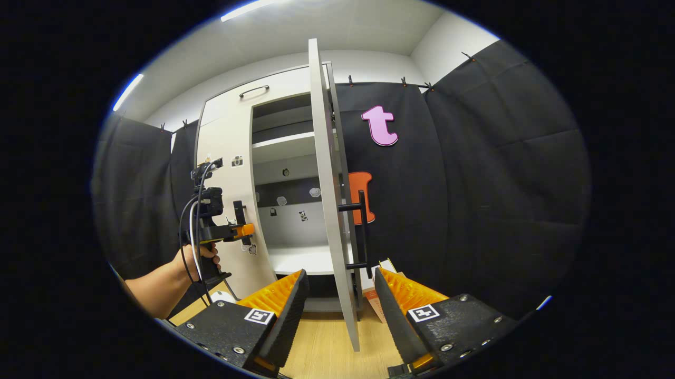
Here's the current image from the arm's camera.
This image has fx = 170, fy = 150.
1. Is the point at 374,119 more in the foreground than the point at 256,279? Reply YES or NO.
NO.
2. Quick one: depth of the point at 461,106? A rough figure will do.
About 74 centimetres.
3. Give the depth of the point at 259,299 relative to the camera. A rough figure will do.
About 8 centimetres.
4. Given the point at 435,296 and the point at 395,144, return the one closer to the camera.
The point at 435,296.
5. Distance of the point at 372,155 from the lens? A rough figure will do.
About 90 centimetres.
